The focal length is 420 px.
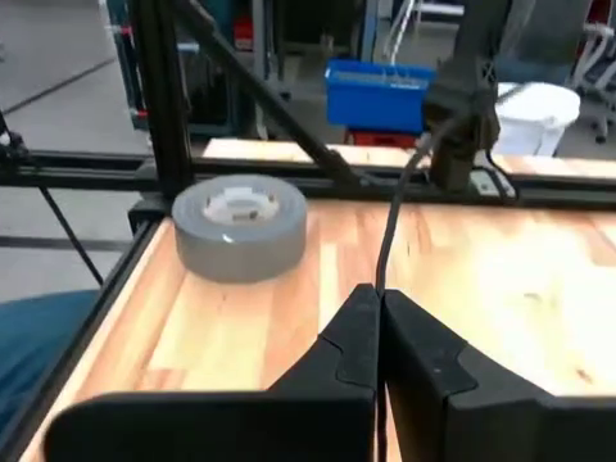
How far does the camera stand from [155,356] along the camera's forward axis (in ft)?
1.09

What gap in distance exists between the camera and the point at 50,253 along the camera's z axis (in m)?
1.64

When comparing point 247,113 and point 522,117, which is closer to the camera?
point 522,117

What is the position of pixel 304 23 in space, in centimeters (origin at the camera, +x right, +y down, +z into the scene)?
(-1.7, -149.1, 299.7)

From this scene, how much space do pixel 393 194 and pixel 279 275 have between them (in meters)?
0.20

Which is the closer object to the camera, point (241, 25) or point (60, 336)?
point (60, 336)

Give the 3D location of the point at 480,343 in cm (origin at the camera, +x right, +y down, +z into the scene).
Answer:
(14.9, 9.7, 34.6)

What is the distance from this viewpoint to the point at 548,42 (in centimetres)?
241.3

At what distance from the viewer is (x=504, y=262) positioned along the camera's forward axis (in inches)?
17.35

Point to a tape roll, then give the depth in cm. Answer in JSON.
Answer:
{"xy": [240, 225], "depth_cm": 39.9}

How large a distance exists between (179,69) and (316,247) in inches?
9.76

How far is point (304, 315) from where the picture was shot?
0.37m

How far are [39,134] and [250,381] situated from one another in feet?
8.97

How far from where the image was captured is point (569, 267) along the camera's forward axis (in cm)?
43.4

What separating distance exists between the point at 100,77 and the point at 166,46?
3.49 m

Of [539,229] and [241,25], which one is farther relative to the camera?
[241,25]

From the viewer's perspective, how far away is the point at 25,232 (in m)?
1.74

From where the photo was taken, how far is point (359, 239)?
0.47m
